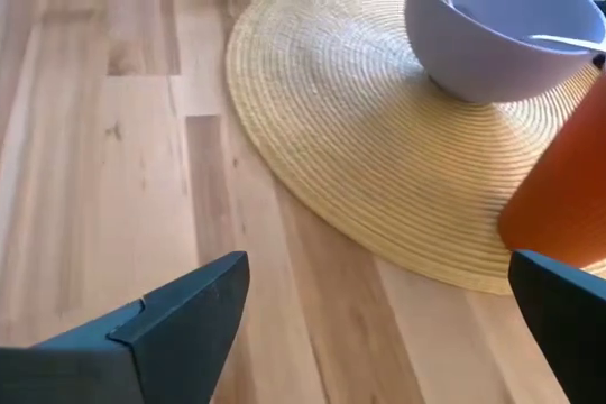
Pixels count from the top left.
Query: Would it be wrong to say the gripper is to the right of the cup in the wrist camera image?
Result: yes
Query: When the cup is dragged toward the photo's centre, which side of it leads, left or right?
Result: left
